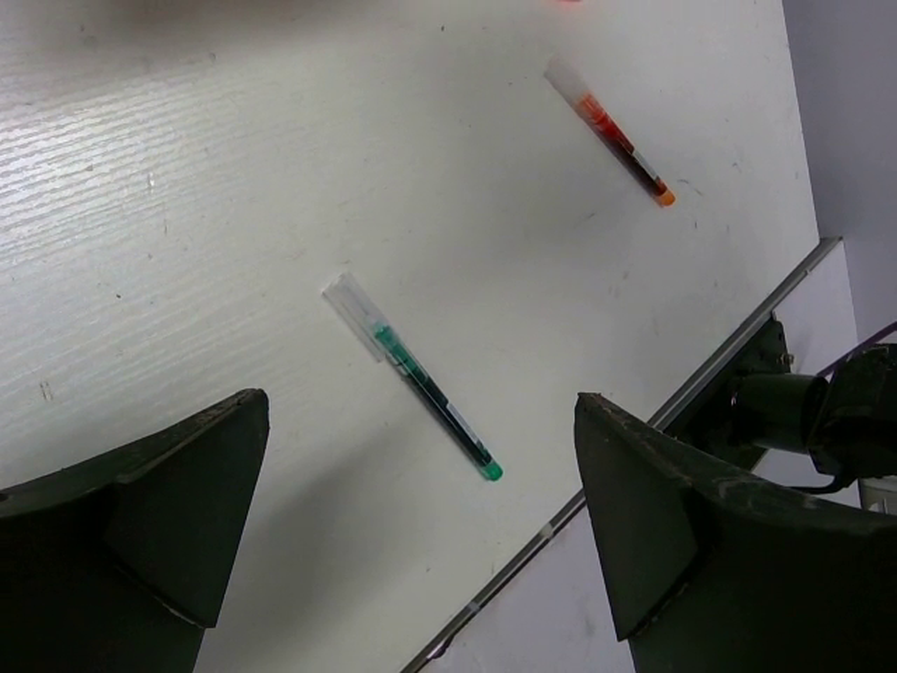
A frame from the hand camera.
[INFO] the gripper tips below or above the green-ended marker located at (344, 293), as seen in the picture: below
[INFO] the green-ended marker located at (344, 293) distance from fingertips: 11cm
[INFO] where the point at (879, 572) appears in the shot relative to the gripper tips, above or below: below
